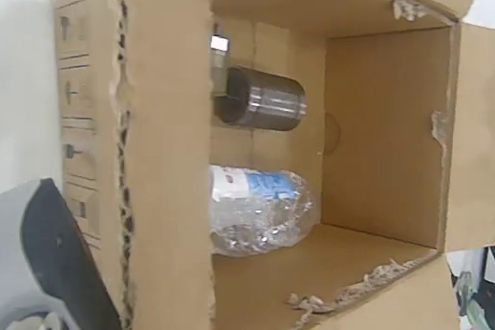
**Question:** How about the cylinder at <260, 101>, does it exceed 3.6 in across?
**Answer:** No

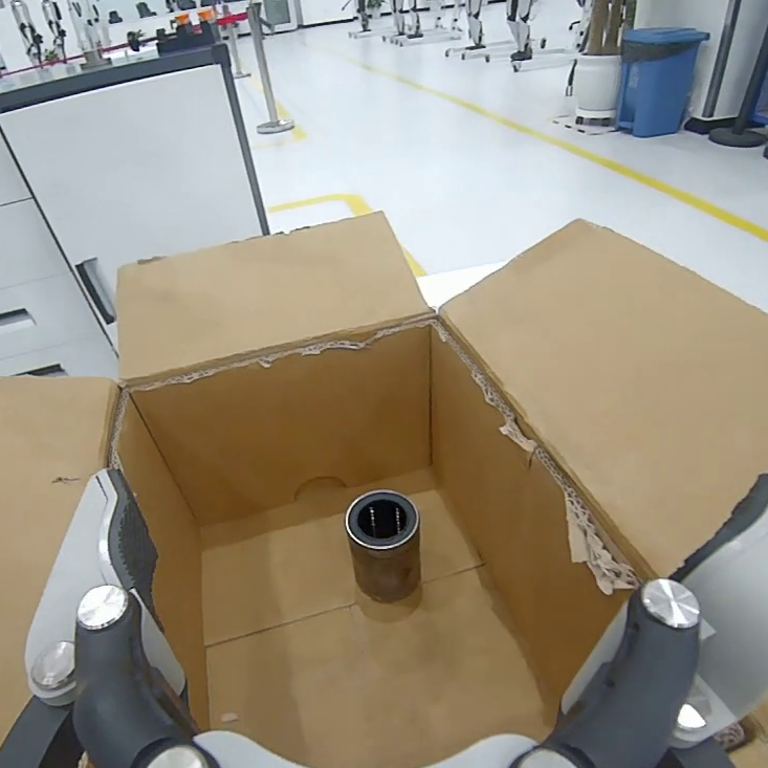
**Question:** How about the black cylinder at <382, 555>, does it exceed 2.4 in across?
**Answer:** No

